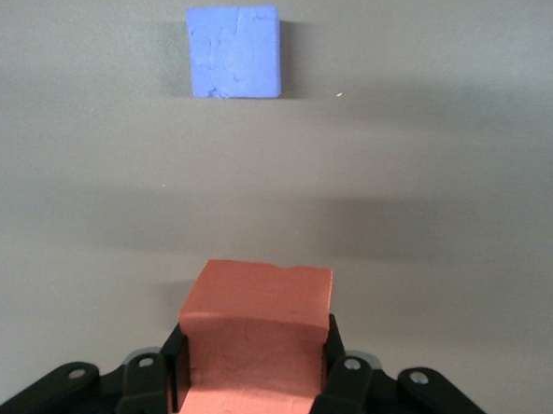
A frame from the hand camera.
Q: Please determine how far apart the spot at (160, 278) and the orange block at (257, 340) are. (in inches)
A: 10.6
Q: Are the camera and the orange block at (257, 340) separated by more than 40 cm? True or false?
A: false
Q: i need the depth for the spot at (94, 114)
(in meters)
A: 0.330
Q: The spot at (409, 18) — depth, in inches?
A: 11.4
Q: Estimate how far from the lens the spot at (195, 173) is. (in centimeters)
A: 34.5
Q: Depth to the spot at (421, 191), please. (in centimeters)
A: 33.7
